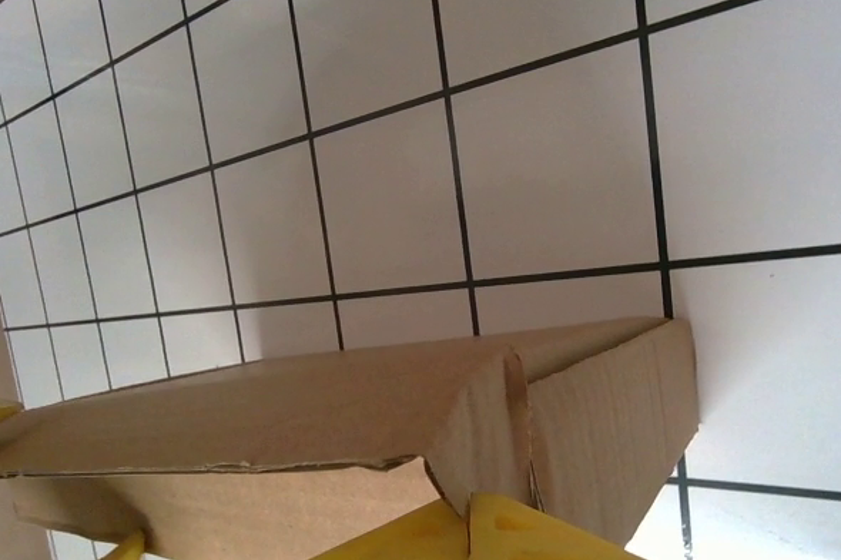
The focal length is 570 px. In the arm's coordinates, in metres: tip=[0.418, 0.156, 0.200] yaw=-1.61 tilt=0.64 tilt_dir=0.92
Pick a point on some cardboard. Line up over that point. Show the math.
Cardboard: at (596, 413)
Where the gripper would land: (545, 466)
Gap right in the image ≈ 0.000 m
Gap up in the image ≈ 0.002 m
Image right, in the arm's axes = (cos(yaw), sin(yaw)) = (cos(-1.61), sin(-1.61)) = (-0.039, -0.999)
Image up, in the arm's axes = (-sin(yaw), cos(yaw)) = (0.999, -0.039)
Move = gap right · image right + gap up · image up = 0.000 · (-0.039, -0.999) + 0.002 · (0.999, -0.039) = (0.002, 0.000) m
Goal = tip + move = (0.418, 0.156) + (0.002, 0.000) = (0.420, 0.156) m
Length of the move = √(0.002² + 0.000²) = 0.002 m
Already lined up (within 0.02 m)? 0.002 < 0.02, so yes
